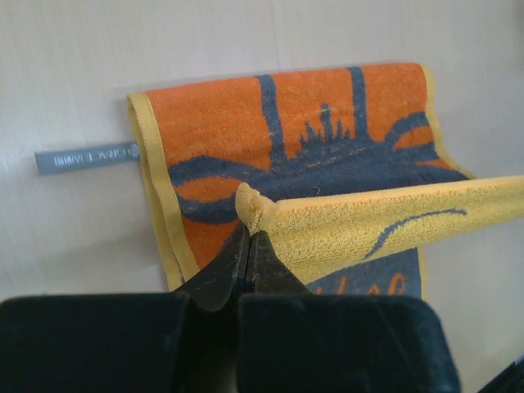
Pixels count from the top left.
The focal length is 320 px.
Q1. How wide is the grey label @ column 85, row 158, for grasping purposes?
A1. 12 millimeters.

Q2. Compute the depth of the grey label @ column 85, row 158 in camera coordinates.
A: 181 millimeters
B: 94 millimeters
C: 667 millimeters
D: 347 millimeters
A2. A

